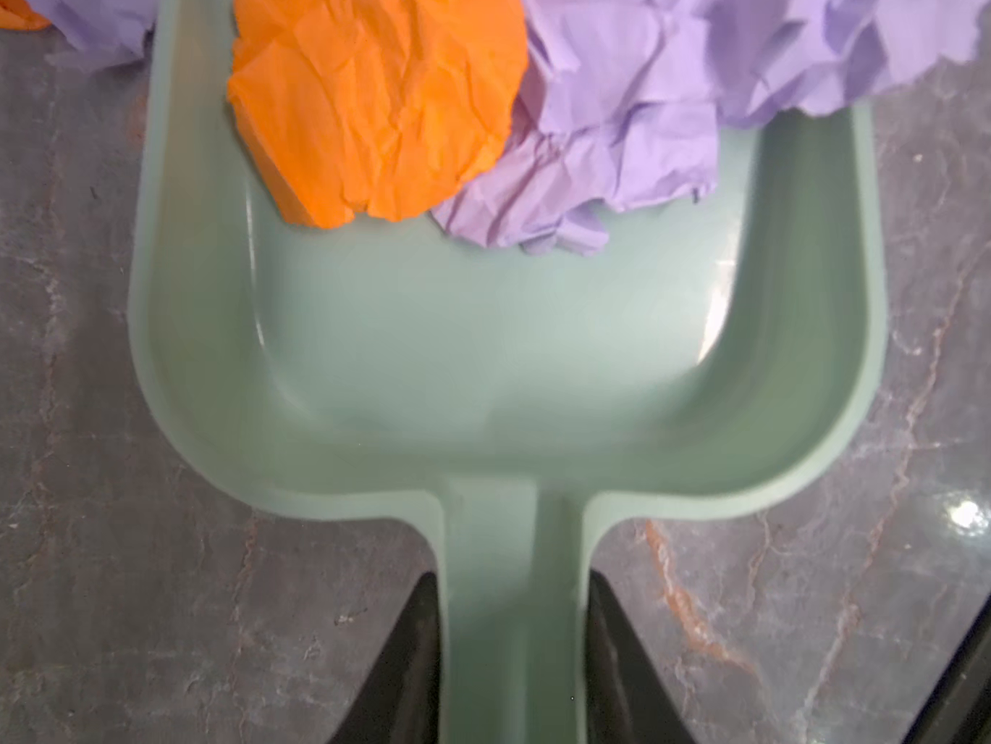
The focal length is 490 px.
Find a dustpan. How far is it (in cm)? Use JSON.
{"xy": [511, 401], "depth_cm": 11.9}
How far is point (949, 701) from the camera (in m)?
0.156
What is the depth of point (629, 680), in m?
0.066
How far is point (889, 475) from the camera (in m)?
0.143
